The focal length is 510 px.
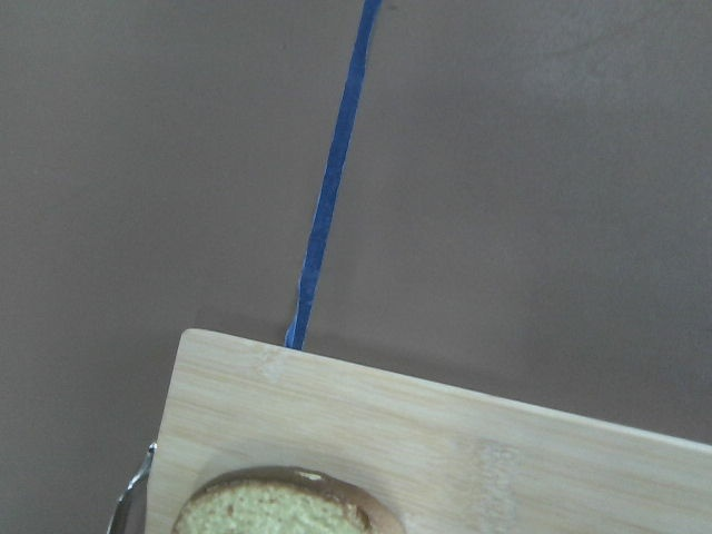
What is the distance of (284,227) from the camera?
0.28 m

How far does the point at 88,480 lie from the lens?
0.937 ft

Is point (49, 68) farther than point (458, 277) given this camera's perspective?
Yes

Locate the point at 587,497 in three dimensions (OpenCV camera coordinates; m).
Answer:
(0.095, 0.096, 0.212)

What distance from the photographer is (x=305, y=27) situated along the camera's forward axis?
11.39 inches

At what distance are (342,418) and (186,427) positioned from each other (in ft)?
0.27

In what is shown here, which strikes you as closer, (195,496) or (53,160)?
(195,496)

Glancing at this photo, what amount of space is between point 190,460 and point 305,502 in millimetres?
71

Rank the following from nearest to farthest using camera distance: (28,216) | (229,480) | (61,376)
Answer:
(229,480) < (61,376) < (28,216)

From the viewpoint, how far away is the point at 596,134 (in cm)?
24.1

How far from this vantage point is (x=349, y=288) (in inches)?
10.35

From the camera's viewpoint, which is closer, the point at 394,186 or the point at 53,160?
the point at 394,186

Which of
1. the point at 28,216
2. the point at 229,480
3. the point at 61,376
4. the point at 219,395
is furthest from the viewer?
the point at 28,216

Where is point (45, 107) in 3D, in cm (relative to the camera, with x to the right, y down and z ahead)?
(-20.1, -10.2, 33.0)

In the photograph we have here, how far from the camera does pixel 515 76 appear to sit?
10.03 inches

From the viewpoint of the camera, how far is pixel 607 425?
0.709 feet

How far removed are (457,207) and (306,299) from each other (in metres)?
0.09

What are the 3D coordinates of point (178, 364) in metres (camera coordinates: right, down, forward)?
(-0.092, 0.051, 0.265)

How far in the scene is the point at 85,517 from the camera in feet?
0.93

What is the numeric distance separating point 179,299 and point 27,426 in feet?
0.40

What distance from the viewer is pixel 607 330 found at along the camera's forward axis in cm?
22.9

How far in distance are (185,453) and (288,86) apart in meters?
0.20

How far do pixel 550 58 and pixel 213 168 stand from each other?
0.19 metres
